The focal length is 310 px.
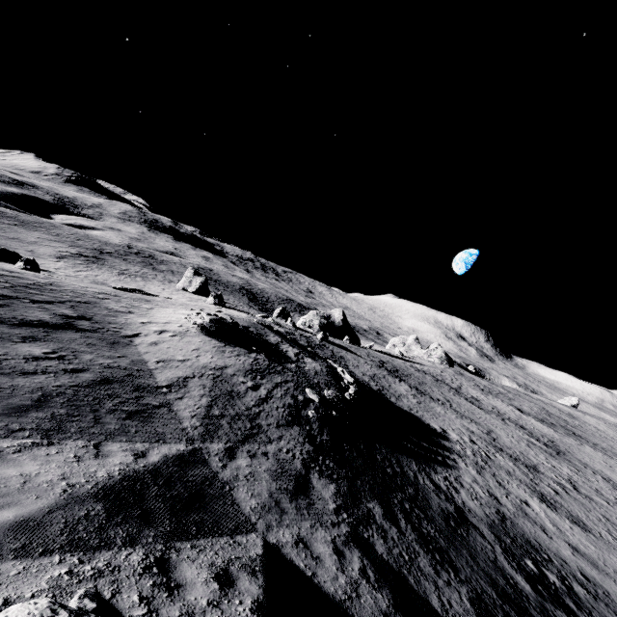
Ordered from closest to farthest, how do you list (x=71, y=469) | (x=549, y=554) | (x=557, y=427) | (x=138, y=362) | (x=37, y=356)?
(x=71, y=469) → (x=37, y=356) → (x=138, y=362) → (x=549, y=554) → (x=557, y=427)

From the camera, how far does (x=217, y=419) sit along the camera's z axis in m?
12.3

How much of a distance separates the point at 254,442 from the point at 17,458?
7521 mm

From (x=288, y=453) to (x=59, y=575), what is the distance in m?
9.39

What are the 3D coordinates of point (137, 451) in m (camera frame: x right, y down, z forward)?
(-4.59, 3.84, 8.28)

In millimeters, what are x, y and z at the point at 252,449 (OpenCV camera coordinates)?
(-2131, 5336, 11656)

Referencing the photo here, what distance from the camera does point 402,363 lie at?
58312mm

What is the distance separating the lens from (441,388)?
48.8 m

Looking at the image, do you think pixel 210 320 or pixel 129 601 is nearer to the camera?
pixel 129 601

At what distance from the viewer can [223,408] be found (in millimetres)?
13273

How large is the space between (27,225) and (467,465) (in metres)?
80.5

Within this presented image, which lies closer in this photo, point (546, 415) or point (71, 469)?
point (71, 469)

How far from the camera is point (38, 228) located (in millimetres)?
60938

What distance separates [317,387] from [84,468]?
15.4m

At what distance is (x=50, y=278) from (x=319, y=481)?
2250 centimetres

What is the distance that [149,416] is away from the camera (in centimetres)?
1041

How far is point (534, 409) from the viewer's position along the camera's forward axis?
233 ft

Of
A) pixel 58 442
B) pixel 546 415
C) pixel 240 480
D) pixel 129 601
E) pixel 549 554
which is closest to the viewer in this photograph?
pixel 129 601

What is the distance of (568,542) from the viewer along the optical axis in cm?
1706

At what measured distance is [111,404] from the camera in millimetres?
9906

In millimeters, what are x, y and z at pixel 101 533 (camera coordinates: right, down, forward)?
(-3459, 3765, 5160)

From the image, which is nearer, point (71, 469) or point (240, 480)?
point (71, 469)

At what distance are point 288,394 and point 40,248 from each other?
5542cm
